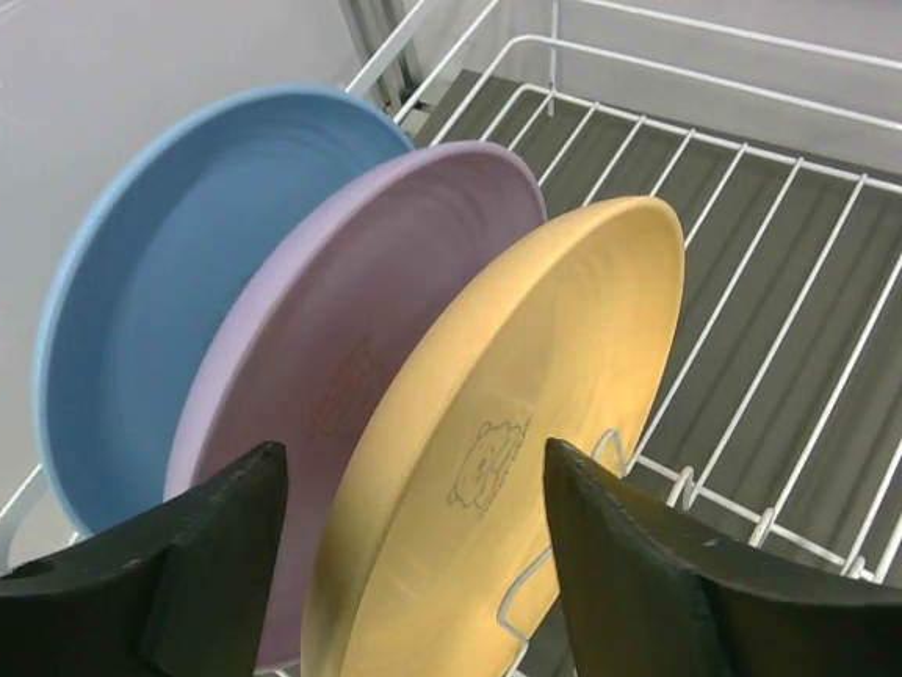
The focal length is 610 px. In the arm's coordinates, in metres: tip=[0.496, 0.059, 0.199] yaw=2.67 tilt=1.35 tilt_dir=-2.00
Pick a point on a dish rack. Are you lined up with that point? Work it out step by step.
Dish rack: pixel (771, 439)
Going straight down, the gripper lands at: (412, 455)
Offset right in the image ≈ 0.143 m
Offset up in the image ≈ 0.056 m
Image right, in the arm's axes = (cos(yaw), sin(yaw)) = (cos(2.67), sin(2.67)) = (-0.891, 0.454)
Image up, in the arm's axes = (-sin(yaw), cos(yaw)) = (-0.454, -0.891)
Move = offset right · image right + offset up · image up = 0.143 · (-0.891, 0.454) + 0.056 · (-0.454, -0.891) = (-0.153, 0.015) m
Goal = tip + move = (0.496, 0.059) + (-0.153, 0.015) = (0.343, 0.074) m
Distance to move = √((-0.153)² + 0.015²) = 0.154 m
Lined up (within 0.02 m)? 0.154 ≥ 0.02, so no
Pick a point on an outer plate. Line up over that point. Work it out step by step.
Outer plate: pixel (552, 348)
Going straight down, the gripper lands at: (412, 455)
Offset right in the image ≈ 0.039 m
Offset up in the image ≈ 0.053 m
Image right, in the arm's axes = (cos(yaw), sin(yaw)) = (cos(2.67), sin(2.67)) = (-0.891, 0.454)
Image up, in the arm's axes = (-sin(yaw), cos(yaw)) = (-0.454, -0.891)
Move = offset right · image right + offset up · image up = 0.039 · (-0.891, 0.454) + 0.053 · (-0.454, -0.891) = (-0.059, -0.030) m
Goal = tip + move = (0.496, 0.059) + (-0.059, -0.030) = (0.437, 0.029) m
Distance to move = √((-0.059)² + (-0.030)²) = 0.066 m
Lined up to begin with (within 0.02 m)? 0.066 ≥ 0.02, so no
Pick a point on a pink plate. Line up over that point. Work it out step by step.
Pink plate: pixel (349, 312)
Going straight down, the gripper lands at: (412, 455)
Offset right in the image ≈ -0.024 m
Offset up in the image ≈ 0.056 m
Image right, in the arm's axes = (cos(yaw), sin(yaw)) = (cos(2.67), sin(2.67)) = (-0.891, 0.454)
Image up, in the arm's axes = (-sin(yaw), cos(yaw)) = (-0.454, -0.891)
Move = offset right · image right + offset up · image up = -0.024 · (-0.891, 0.454) + 0.056 · (-0.454, -0.891) = (-0.004, -0.061) m
Goal = tip + move = (0.496, 0.059) + (-0.004, -0.061) = (0.492, -0.002) m
Distance to move = √((-0.004)² + (-0.061)²) = 0.061 m
Lined up to begin with (within 0.02 m)? 0.061 ≥ 0.02, so no
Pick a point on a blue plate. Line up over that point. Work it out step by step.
Blue plate: pixel (173, 242)
Going straight down, the gripper lands at: (412, 455)
Offset right in the image ≈ -0.077 m
Offset up in the image ≈ 0.075 m
Image right, in the arm's axes = (cos(yaw), sin(yaw)) = (cos(2.67), sin(2.67)) = (-0.891, 0.454)
Image up, in the arm's axes = (-sin(yaw), cos(yaw)) = (-0.454, -0.891)
Move = offset right · image right + offset up · image up = -0.077 · (-0.891, 0.454) + 0.075 · (-0.454, -0.891) = (0.035, -0.102) m
Goal = tip + move = (0.496, 0.059) + (0.035, -0.102) = (0.531, -0.043) m
Distance to move = √(0.035² + (-0.102)²) = 0.108 m
Lined up to begin with (within 0.02 m)? 0.108 ≥ 0.02, so no
